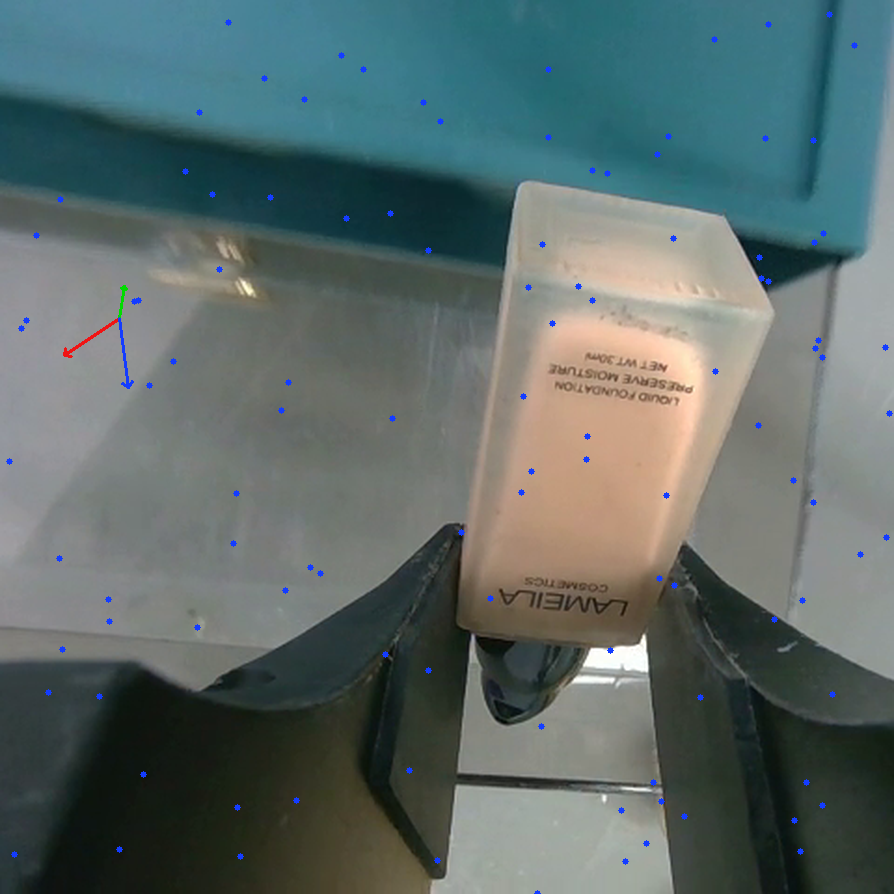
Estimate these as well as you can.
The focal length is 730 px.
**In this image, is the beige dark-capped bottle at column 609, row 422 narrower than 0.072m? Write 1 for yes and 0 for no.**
1

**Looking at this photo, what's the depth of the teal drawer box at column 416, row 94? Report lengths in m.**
I'd estimate 0.14m.

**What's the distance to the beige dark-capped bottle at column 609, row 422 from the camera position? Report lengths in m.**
Maybe 0.10m.

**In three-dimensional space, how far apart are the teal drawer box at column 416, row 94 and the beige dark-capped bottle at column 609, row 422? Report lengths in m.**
About 0.09m.

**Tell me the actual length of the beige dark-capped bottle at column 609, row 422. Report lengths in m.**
I make the beige dark-capped bottle at column 609, row 422 about 0.07m.

